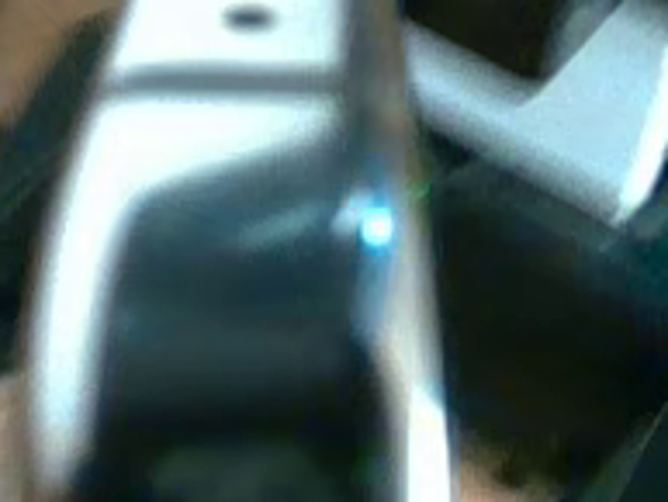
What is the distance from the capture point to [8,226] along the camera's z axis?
0.551 feet

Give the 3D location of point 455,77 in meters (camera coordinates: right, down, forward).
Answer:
(0.019, -0.028, 0.181)

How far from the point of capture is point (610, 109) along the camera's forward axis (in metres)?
0.178

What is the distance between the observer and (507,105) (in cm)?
18.5

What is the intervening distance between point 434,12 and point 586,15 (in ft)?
0.074

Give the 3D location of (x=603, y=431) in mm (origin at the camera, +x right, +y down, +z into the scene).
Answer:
(44, 29, 183)

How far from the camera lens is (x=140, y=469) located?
0.052 meters

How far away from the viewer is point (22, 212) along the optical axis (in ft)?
0.556

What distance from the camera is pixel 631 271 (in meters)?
0.173

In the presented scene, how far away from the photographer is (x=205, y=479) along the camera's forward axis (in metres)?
0.051

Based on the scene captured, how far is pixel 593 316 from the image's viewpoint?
0.573ft

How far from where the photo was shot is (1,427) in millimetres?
417

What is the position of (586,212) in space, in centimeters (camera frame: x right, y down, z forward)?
(4.0, -0.6, 18.0)
